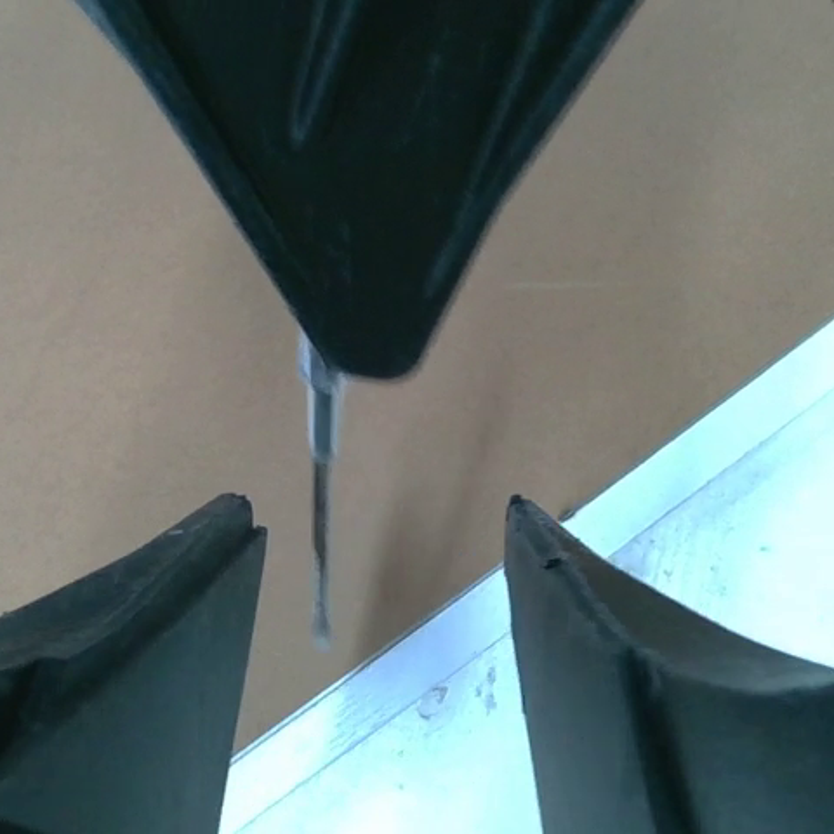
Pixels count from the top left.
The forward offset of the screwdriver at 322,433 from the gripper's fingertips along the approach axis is 79 millimeters.
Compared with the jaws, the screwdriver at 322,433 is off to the left.
